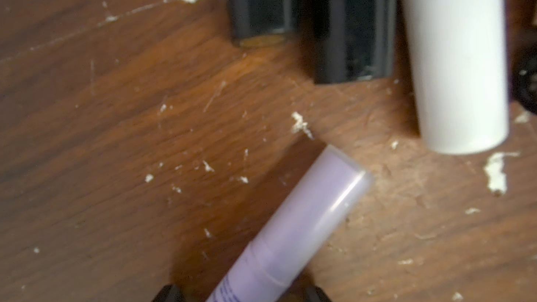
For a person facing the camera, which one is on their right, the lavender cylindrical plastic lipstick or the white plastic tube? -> the lavender cylindrical plastic lipstick
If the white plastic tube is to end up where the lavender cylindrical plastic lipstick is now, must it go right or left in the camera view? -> left
